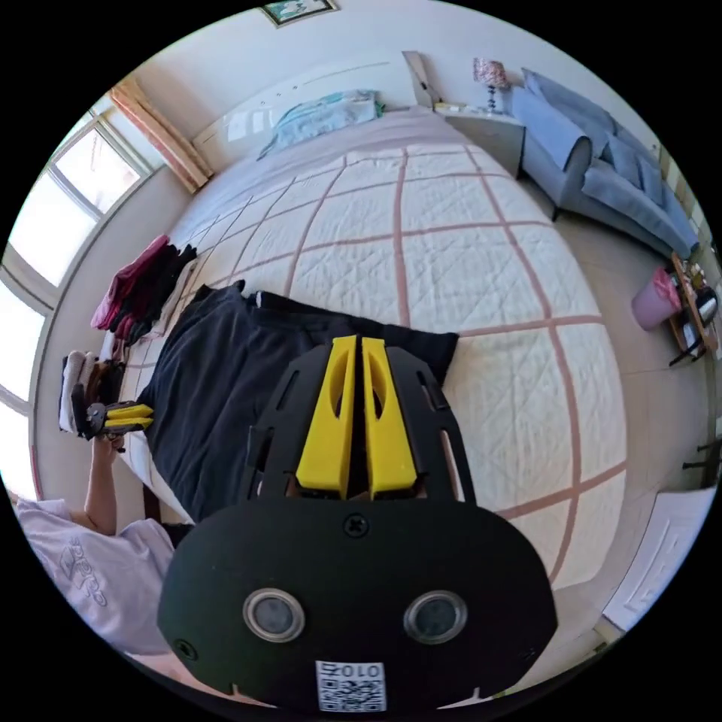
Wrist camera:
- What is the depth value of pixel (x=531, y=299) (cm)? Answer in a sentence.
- Looking through the camera, pixel (x=531, y=299) is about 21.4 centimetres away.
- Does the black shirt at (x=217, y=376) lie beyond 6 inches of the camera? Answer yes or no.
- yes
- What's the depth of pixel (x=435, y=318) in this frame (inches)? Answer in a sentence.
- The depth of pixel (x=435, y=318) is 9.7 inches.
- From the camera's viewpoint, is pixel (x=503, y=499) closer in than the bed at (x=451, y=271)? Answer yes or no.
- yes
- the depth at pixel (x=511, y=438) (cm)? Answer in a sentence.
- Seen from the camera, pixel (x=511, y=438) lies at a depth of 17.8 centimetres.
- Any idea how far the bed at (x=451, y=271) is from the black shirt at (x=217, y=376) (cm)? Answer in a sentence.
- A straight line from the bed at (x=451, y=271) to the black shirt at (x=217, y=376) would be 39.6 centimetres long.
